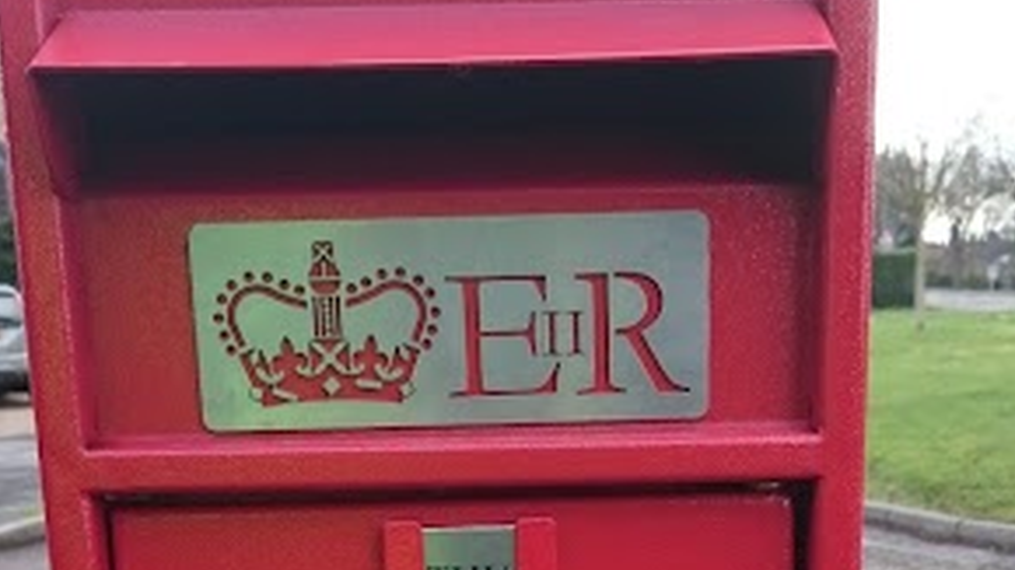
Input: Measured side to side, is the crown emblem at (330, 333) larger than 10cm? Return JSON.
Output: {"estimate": false}
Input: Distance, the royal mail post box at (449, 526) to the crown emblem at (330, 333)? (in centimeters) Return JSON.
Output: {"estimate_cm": 7.2}
